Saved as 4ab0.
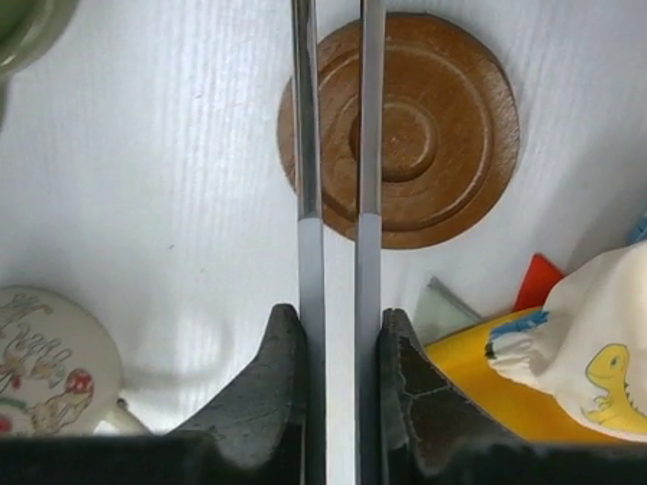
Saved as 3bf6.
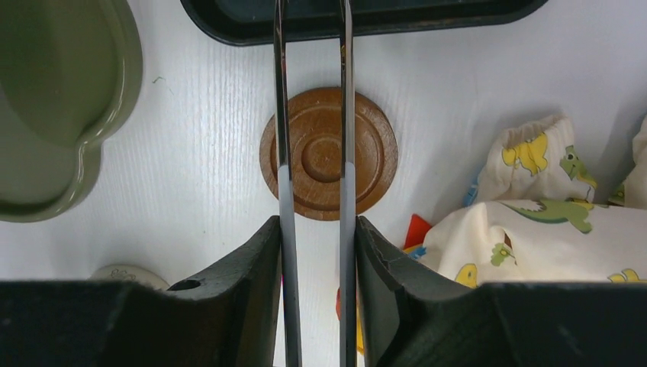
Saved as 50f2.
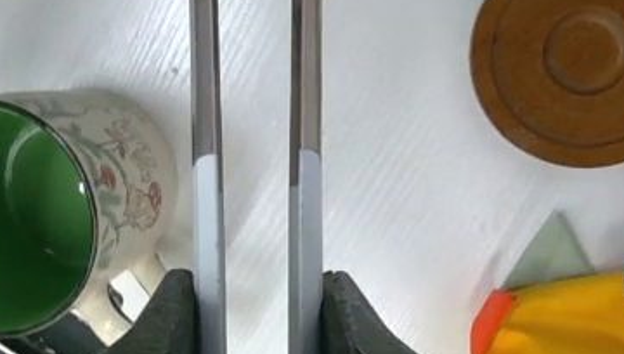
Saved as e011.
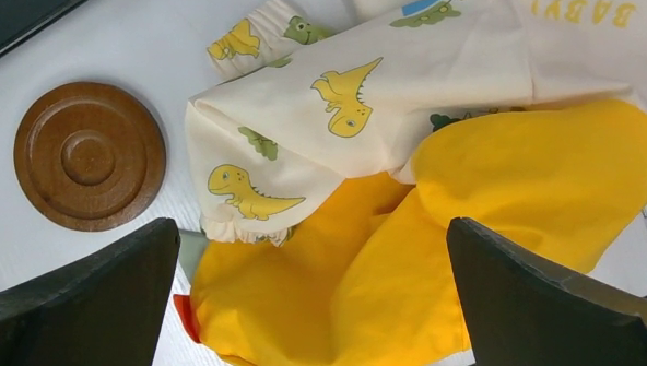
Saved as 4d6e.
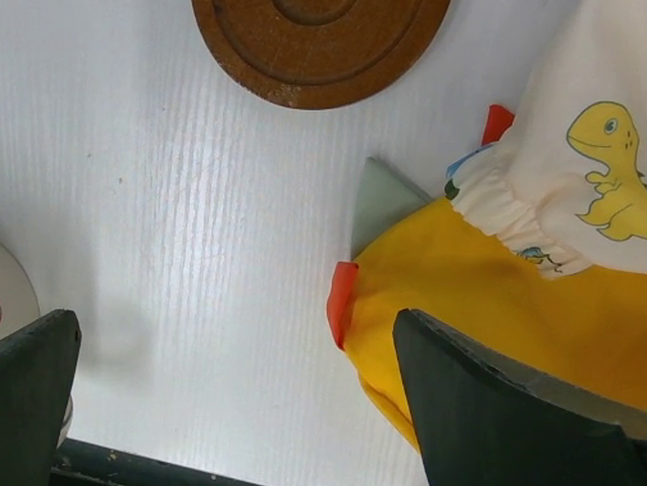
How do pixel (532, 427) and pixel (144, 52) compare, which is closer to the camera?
Pixel (532, 427).
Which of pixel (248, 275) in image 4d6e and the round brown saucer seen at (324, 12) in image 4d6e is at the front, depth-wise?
The round brown saucer seen at (324, 12) in image 4d6e.
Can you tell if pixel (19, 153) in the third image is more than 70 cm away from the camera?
No.
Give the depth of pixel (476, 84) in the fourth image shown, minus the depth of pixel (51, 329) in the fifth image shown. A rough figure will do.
12 cm.
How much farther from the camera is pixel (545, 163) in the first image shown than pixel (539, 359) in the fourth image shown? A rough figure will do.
19 cm.
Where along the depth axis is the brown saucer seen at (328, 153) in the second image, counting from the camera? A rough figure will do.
Approx. 26 cm.
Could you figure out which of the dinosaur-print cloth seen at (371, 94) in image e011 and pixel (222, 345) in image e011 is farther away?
Pixel (222, 345) in image e011.
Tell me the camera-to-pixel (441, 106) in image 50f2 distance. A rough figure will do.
Approx. 38 cm.
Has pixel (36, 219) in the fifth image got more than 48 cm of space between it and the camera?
No.
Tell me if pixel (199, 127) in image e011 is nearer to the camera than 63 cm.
Yes.
